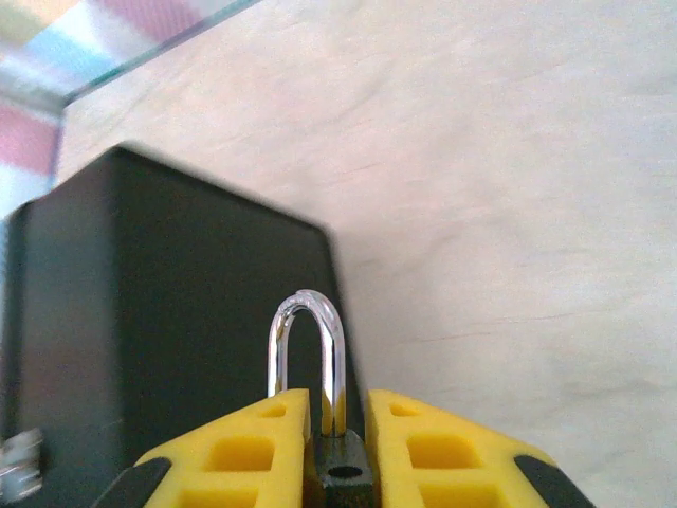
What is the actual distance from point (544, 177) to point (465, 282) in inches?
2.95

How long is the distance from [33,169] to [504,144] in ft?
2.240

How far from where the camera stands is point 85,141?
22.32 inches

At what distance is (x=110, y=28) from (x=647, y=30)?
530 millimetres

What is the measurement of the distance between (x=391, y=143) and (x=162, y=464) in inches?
10.56

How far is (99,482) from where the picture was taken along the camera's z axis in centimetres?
13.5

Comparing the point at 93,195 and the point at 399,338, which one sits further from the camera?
the point at 399,338

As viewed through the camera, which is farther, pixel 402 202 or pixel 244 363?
pixel 402 202

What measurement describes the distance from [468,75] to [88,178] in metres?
0.233

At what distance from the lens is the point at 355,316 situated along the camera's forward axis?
0.291 meters

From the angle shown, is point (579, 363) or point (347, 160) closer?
point (579, 363)

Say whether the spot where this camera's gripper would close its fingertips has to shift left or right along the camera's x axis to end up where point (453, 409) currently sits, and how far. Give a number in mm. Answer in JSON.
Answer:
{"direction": "right", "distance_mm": 69}

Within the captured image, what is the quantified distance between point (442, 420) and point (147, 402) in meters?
0.114

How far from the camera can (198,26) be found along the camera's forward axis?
46.5 cm

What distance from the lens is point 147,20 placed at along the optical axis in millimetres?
472

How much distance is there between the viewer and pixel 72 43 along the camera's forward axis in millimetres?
522

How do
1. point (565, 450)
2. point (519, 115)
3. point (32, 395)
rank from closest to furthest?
point (32, 395) → point (565, 450) → point (519, 115)

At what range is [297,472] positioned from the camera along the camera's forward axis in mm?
60

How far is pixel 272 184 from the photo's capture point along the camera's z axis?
0.355m

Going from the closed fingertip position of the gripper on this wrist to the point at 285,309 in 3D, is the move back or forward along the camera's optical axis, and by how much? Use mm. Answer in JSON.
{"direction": "forward", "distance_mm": 19}

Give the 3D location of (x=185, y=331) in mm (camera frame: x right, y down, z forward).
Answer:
(-61, 31, 170)

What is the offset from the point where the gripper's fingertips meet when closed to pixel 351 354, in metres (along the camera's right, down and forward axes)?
(0.011, 0.032, 0.192)

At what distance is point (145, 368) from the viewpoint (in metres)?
0.150

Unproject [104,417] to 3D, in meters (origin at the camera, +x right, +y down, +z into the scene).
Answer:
(-0.078, 0.055, 0.141)

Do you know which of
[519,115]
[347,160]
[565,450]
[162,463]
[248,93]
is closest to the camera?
[162,463]

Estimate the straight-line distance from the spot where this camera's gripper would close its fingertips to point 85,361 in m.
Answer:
0.110

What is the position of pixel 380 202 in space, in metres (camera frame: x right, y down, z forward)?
(0.033, -0.037, 0.295)
